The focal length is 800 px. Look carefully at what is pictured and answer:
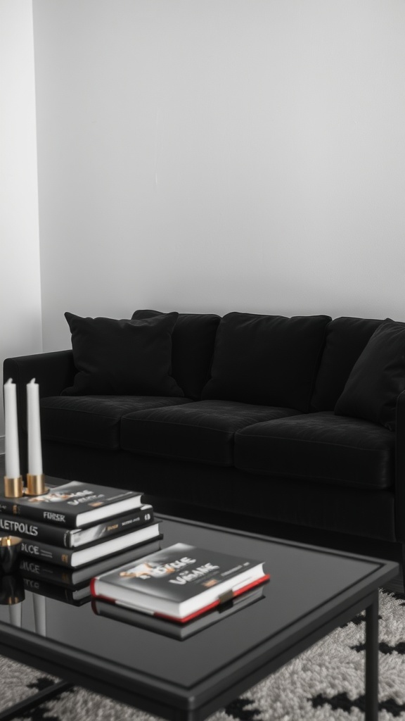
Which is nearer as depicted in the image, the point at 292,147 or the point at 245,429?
the point at 245,429

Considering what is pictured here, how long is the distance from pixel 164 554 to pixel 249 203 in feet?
9.28

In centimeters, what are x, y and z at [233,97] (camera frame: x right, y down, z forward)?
(16, -139, 421)

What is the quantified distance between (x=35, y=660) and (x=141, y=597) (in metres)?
0.22

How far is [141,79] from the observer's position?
180 inches

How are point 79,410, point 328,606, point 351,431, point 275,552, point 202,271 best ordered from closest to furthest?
1. point 328,606
2. point 275,552
3. point 351,431
4. point 79,410
5. point 202,271

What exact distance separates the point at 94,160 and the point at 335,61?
5.38ft

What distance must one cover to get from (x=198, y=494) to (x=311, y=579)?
5.15 feet

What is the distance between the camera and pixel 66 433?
3.62 metres

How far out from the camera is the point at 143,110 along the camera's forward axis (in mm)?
4590

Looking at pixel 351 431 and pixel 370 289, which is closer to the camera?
pixel 351 431

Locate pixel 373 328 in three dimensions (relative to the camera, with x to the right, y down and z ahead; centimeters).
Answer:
(75, -14, 351)

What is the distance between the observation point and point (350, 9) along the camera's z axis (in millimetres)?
3787

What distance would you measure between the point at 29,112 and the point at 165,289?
1536mm

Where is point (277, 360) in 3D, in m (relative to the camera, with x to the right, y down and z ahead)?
(0.34, 0.00, 3.66)

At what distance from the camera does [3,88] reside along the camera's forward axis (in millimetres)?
4883

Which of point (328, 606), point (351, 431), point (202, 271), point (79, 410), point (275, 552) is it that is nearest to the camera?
point (328, 606)

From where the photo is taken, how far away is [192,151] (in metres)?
4.41

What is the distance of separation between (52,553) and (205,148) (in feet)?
10.1

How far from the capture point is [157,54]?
4.49 meters

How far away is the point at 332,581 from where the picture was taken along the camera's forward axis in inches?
65.7

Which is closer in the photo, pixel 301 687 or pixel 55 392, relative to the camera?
pixel 301 687

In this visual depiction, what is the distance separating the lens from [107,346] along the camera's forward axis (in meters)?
4.01
